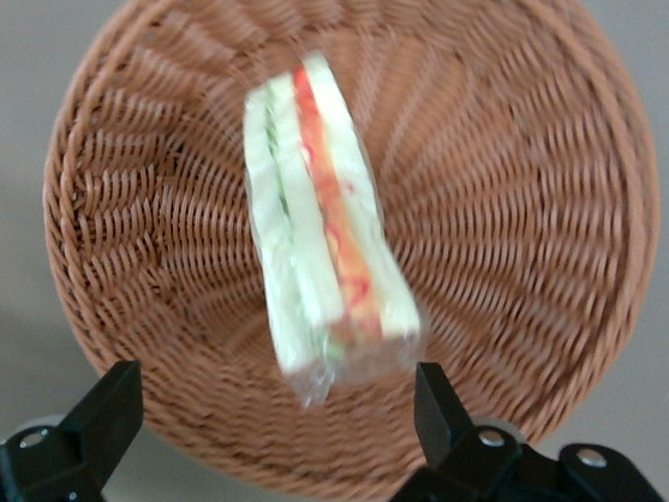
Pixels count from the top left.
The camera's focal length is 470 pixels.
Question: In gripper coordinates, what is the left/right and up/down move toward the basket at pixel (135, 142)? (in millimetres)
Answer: 83 millimeters left and 79 millimeters up

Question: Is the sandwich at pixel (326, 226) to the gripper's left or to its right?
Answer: Right

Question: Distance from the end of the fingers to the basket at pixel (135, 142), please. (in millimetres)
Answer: 148 millimeters

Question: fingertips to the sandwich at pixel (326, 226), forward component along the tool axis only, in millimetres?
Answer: 15 millimeters

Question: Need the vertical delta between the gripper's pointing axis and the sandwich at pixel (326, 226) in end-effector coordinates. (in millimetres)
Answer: 48 millimeters up

